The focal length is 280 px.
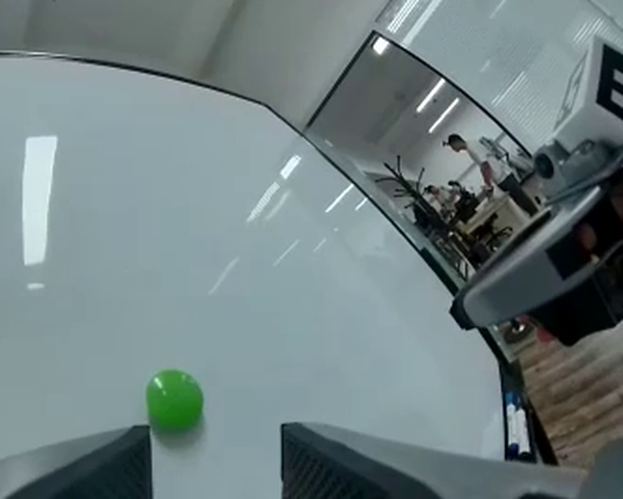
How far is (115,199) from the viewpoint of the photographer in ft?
0.598

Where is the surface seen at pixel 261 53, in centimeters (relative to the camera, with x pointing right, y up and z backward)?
(-32.5, 171.8, -226.6)

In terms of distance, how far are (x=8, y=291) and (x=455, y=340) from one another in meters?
0.568

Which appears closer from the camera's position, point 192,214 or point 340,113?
point 192,214

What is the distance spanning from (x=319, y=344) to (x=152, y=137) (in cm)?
28.3

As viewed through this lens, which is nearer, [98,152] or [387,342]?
[98,152]

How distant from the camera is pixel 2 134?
142mm

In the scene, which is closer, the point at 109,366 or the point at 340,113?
the point at 109,366

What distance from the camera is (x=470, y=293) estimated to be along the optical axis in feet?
0.561

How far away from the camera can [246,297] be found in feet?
0.677

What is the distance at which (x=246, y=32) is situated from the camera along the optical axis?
88.95 inches

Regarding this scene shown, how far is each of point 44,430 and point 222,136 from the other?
1.398 ft

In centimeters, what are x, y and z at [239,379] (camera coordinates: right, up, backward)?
(-4.0, -7.8, -15.4)

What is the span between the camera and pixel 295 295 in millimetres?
250

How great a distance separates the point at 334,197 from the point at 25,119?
1.534ft

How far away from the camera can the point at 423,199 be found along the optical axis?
2460 mm

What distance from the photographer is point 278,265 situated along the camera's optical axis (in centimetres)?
26.3
